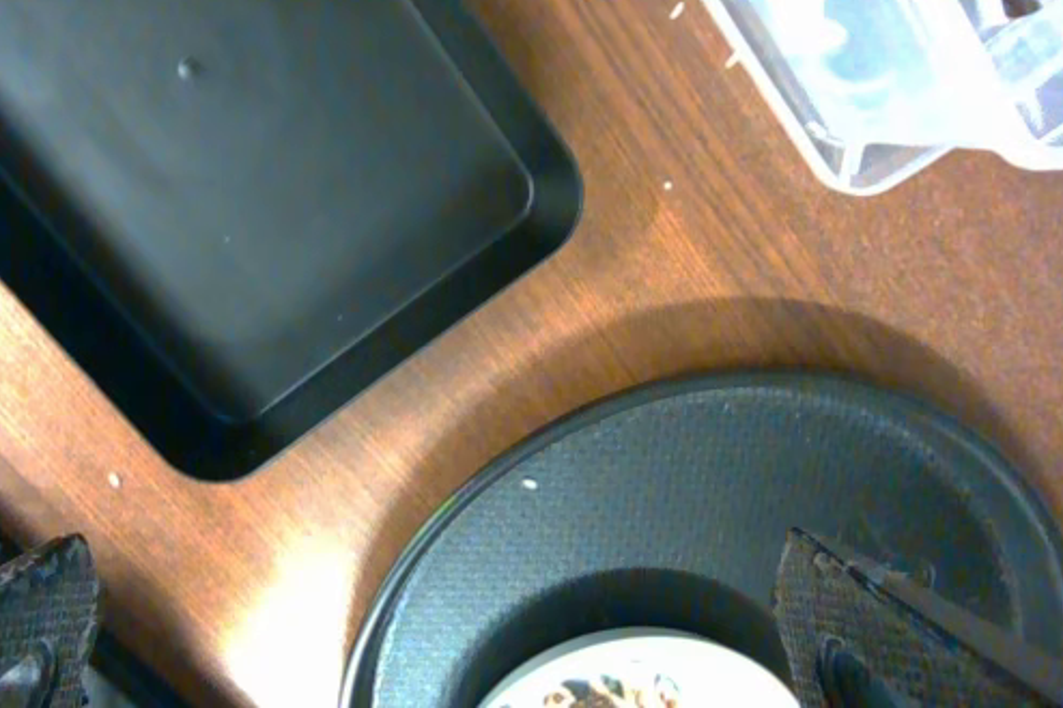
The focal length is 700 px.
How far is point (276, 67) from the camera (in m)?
0.275
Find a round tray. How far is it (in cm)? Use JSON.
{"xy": [610, 532], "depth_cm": 32.8}
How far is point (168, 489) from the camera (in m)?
0.310
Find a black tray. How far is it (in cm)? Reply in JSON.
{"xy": [214, 125], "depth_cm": 27.8}
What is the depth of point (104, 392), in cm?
26.3
